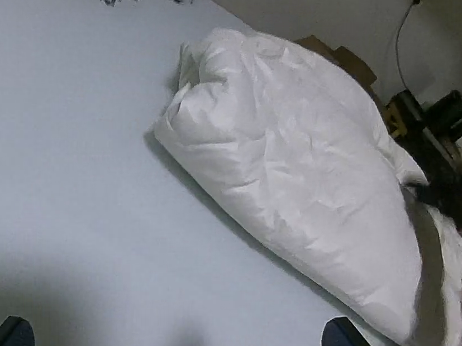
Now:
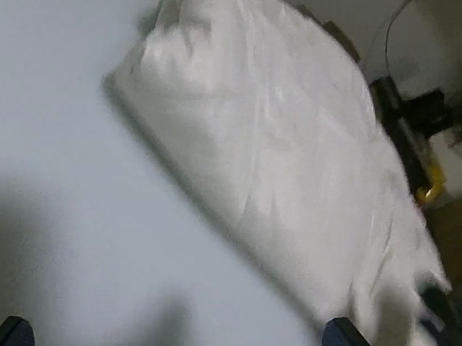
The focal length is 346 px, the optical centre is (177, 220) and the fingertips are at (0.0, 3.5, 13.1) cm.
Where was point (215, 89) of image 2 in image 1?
[236, 132]
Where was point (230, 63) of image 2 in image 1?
[244, 109]
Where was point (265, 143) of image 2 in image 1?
[281, 172]
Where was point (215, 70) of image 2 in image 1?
[234, 116]
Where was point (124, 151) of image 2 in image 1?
[172, 189]
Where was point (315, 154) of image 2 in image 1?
[331, 174]
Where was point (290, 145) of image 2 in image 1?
[305, 170]
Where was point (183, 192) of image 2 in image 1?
[223, 220]
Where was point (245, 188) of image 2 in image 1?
[271, 212]
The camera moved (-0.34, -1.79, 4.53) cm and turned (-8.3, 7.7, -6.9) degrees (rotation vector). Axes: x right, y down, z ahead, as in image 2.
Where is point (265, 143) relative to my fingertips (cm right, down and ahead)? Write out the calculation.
Same point in image 1: (281, 172)
Lens distortion: too large to triangulate
Estimated depth ≈ 22.0 cm
Right of the camera ≈ 5.8 cm
Down from the camera ≈ -5.1 cm
Offset = (right, down, depth) - fingertips = (5.8, -5.1, 22.0) - (0.0, 3.5, 13.1) = (5.8, -8.6, 8.9) cm
Between the fingers? no
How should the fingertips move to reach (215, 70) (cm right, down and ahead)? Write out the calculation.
Same point in image 1: (234, 116)
Lens distortion: too large to triangulate
Estimated depth ≈ 21.5 cm
Right of the camera ≈ 2.5 cm
Down from the camera ≈ -10.1 cm
Offset = (right, down, depth) - fingertips = (2.5, -10.1, 21.5) - (0.0, 3.5, 13.1) = (2.5, -13.6, 8.4) cm
Between the fingers? no
